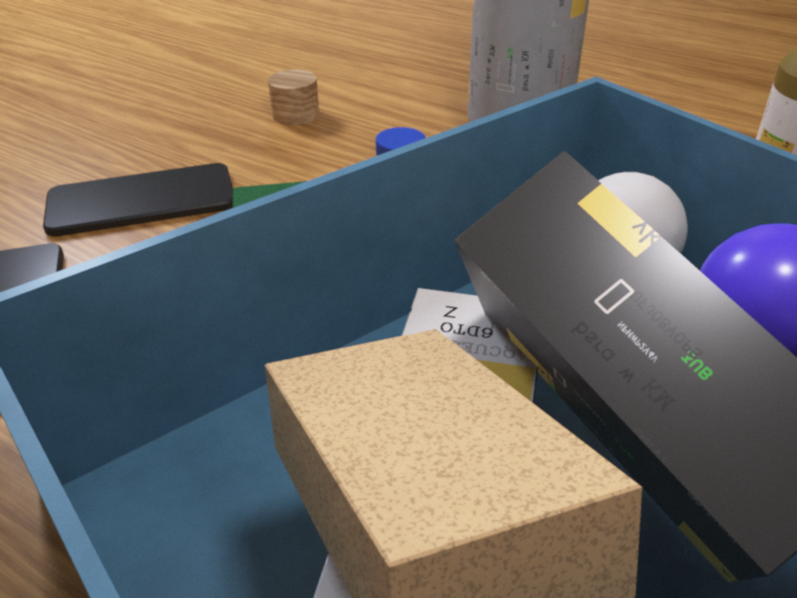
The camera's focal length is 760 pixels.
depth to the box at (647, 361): 273 millimetres
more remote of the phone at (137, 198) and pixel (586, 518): The phone at (137, 198)
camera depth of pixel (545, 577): 205 millimetres
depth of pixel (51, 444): 373 millimetres
